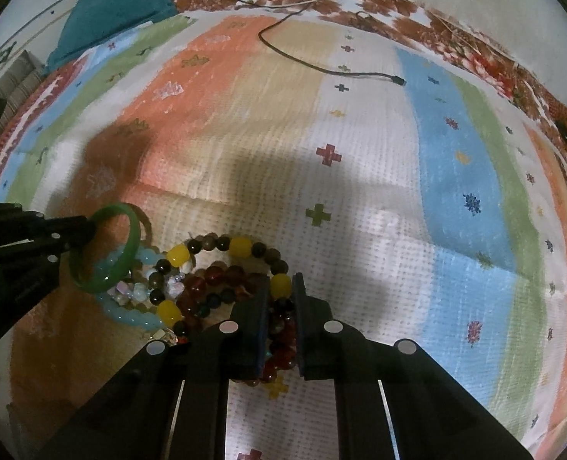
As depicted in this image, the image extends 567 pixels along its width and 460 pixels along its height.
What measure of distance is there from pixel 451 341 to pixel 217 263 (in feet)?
0.552

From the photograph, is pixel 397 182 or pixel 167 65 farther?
pixel 167 65

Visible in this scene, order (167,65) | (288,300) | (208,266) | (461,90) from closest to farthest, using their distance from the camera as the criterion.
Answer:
(288,300) → (208,266) → (167,65) → (461,90)

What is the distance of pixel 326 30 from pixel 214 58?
21.1 centimetres

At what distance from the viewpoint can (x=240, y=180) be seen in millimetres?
164

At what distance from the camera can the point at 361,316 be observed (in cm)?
13.0

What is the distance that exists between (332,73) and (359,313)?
251 millimetres

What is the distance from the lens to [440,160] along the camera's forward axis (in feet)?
0.601

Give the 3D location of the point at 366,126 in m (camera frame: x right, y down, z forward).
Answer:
(0.075, -0.095, 0.192)

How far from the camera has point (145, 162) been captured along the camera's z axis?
6.63 inches

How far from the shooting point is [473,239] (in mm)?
150

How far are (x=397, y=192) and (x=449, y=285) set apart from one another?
8.1cm

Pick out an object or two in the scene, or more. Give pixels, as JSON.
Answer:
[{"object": "dark red bead bracelet", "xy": [208, 278]}]

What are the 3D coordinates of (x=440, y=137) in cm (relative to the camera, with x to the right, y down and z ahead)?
(16.7, -9.8, 19.8)

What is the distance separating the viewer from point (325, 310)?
88 millimetres

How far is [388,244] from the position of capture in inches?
5.65

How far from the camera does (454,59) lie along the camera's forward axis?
32.5cm

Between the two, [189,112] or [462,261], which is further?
[189,112]
